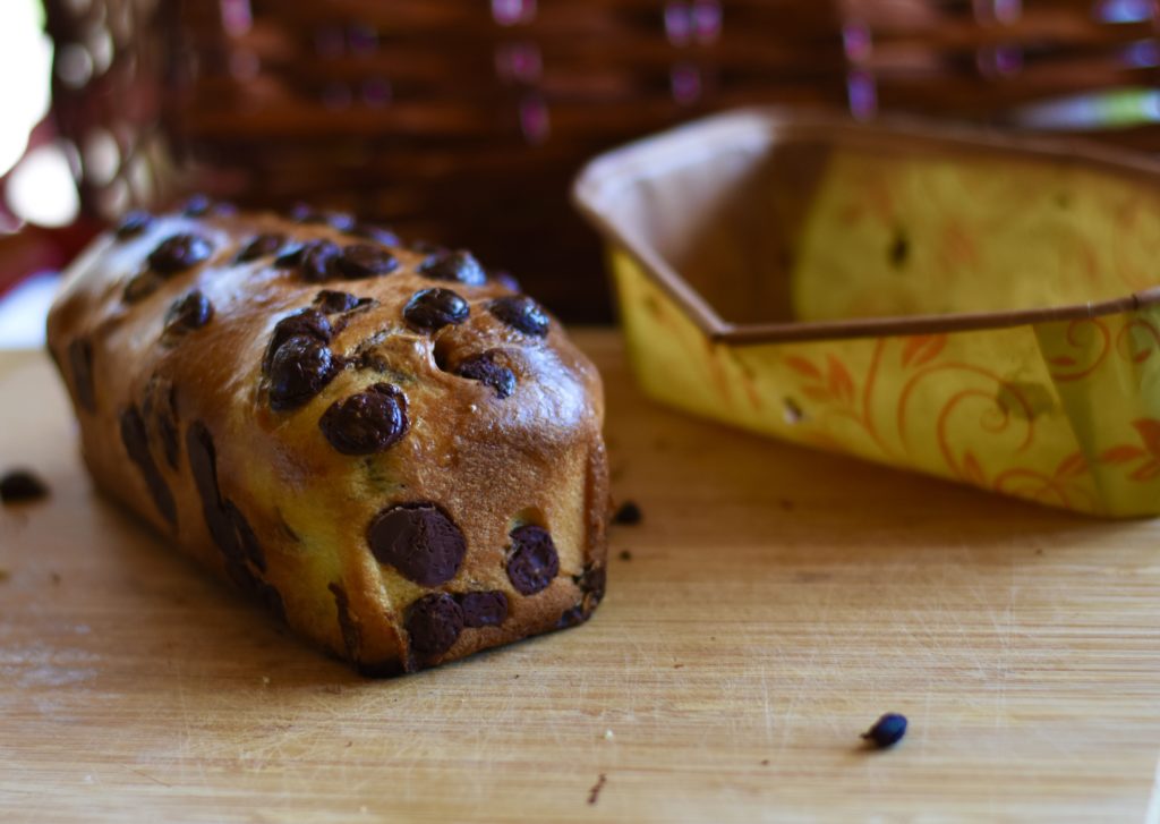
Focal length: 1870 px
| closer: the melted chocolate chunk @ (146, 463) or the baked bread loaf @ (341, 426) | the baked bread loaf |
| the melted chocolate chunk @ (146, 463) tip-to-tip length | 0.024 metres |
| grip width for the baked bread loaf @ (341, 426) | 0.070 metres |
